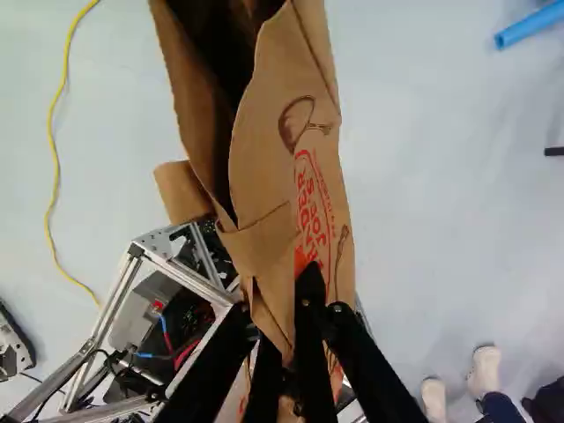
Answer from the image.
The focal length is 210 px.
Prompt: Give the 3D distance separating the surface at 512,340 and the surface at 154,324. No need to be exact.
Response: About 149 cm.

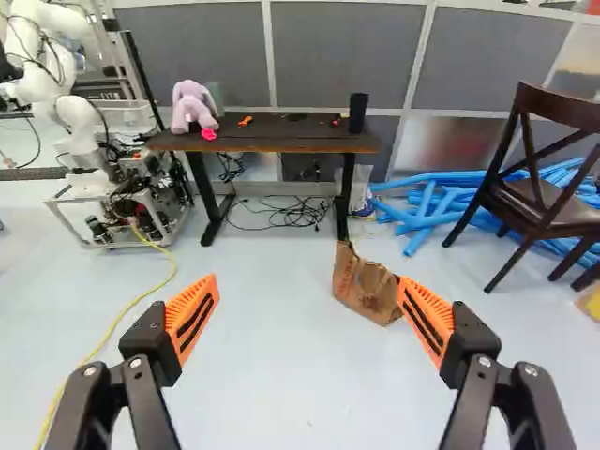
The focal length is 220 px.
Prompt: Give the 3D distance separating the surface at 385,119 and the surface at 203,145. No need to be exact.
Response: About 118 cm.

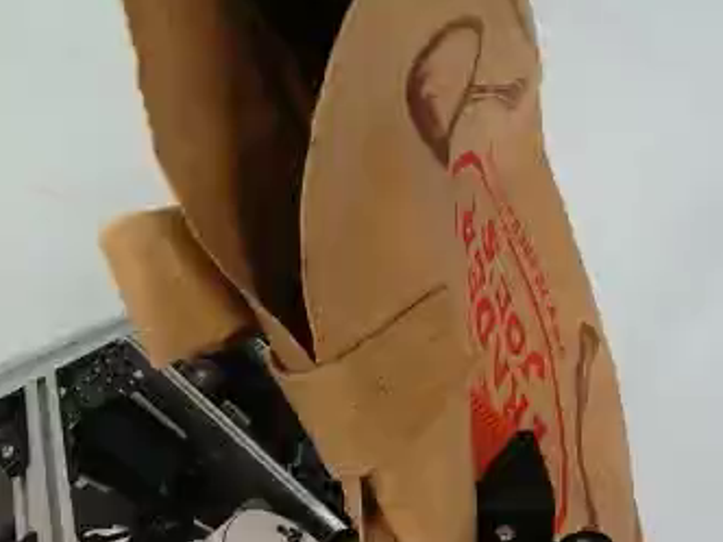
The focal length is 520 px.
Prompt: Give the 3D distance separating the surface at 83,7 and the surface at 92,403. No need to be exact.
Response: About 55 cm.

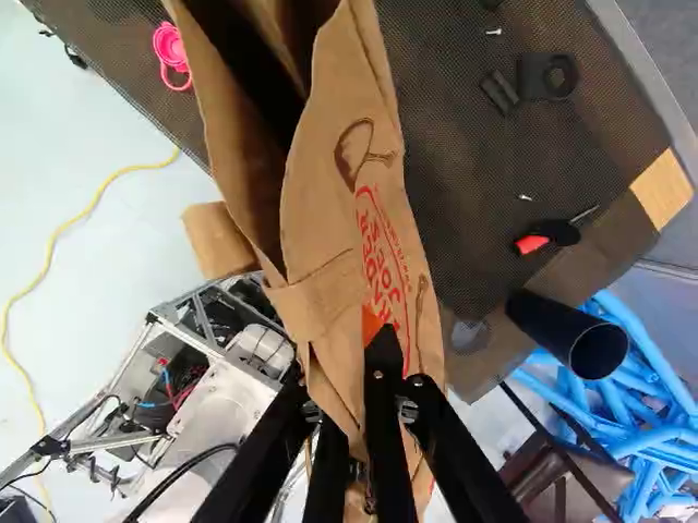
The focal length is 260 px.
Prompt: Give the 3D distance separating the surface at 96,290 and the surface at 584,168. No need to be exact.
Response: About 170 cm.

